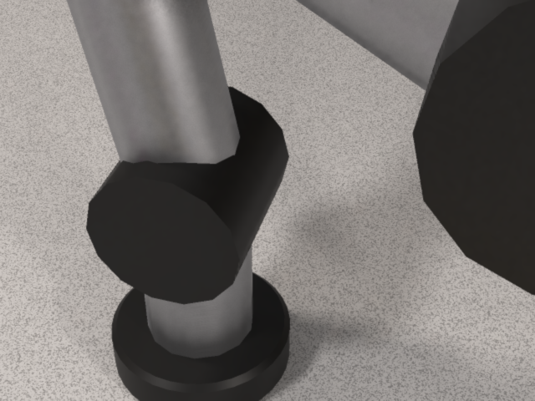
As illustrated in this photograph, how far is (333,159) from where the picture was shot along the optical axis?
0.857 m

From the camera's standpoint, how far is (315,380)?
65.3cm

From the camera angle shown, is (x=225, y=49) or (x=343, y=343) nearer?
(x=343, y=343)

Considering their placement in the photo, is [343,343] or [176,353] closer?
[176,353]

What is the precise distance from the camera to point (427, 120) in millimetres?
231

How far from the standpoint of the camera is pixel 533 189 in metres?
0.234

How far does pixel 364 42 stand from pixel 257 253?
46.7 cm

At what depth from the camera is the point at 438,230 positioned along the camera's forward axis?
779 mm

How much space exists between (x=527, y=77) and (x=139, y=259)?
1.218 feet

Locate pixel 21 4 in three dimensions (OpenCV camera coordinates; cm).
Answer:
(-29.3, -23.3, 109.8)

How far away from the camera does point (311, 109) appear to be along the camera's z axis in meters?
0.923

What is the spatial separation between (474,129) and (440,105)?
1.1 centimetres

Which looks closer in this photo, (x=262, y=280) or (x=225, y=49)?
(x=262, y=280)

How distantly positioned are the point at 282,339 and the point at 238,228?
0.454 ft

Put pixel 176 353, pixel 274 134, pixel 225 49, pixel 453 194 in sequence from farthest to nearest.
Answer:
pixel 225 49 → pixel 176 353 → pixel 274 134 → pixel 453 194

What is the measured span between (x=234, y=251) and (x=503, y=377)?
9.69 inches

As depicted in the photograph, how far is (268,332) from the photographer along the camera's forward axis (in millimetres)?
641

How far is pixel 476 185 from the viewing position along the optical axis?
239mm

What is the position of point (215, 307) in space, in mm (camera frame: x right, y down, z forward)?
(-34, 69, 596)

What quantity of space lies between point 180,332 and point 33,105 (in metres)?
0.408

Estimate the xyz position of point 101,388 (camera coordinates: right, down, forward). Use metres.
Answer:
(-0.116, 0.132, 0.648)

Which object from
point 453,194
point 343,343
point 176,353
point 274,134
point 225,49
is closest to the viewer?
point 453,194

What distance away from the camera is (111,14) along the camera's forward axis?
0.470 meters
